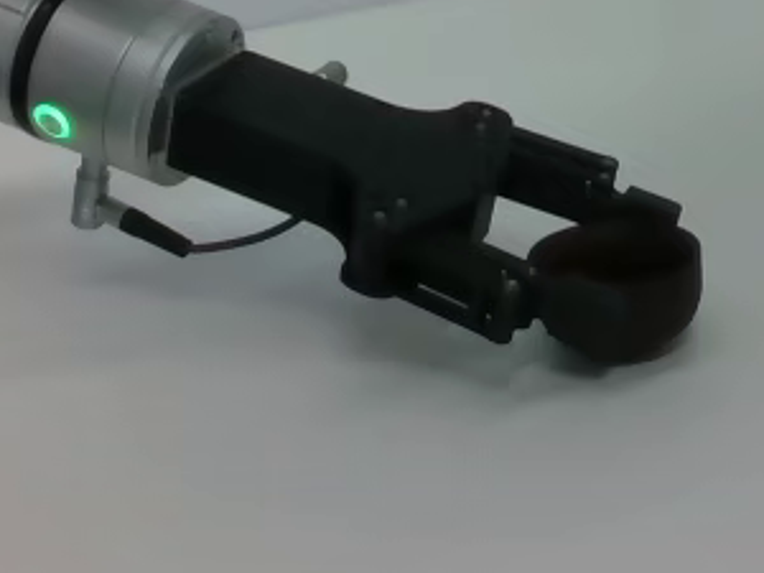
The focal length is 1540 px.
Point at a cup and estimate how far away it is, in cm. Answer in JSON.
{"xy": [627, 294], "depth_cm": 42.4}
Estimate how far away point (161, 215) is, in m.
0.590
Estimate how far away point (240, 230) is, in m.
0.569
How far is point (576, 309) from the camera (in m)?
0.428
